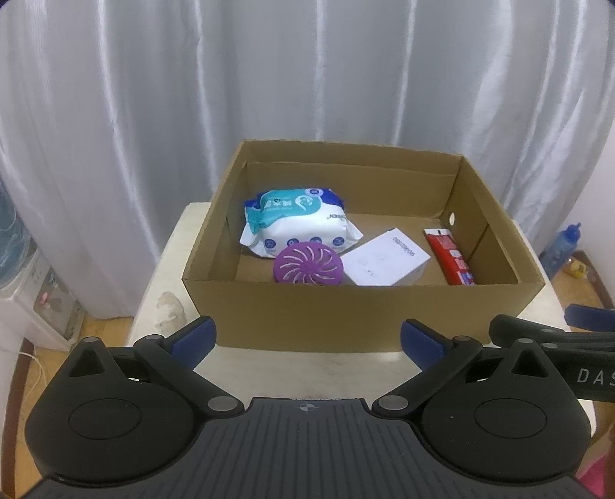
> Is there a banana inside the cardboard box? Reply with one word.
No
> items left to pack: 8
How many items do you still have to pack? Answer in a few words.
8 items left
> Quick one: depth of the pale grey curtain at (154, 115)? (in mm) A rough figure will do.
393 mm.
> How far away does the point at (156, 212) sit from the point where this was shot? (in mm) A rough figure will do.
498 mm.
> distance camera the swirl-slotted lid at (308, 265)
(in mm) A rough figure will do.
268 mm.
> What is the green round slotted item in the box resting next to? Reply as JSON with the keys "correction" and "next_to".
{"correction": "The round slotted item is purple, not green.", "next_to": "a white carton"}
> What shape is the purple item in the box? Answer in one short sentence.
The purple item is round.
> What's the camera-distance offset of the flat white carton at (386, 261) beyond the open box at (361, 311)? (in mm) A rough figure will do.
88 mm.
